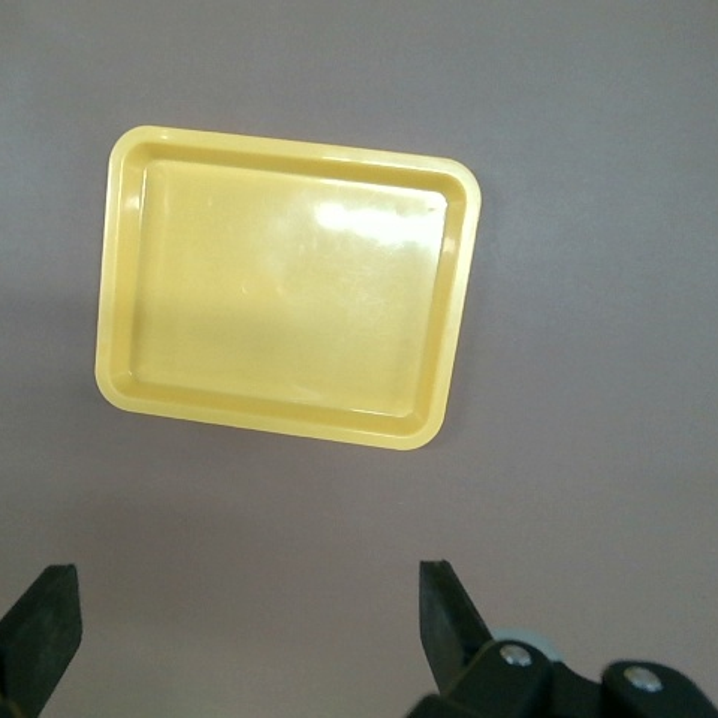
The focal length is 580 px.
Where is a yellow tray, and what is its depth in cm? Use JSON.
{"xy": [286, 277], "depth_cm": 54.9}
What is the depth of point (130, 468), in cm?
59.7
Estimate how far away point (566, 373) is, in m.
0.54
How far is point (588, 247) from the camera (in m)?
0.52
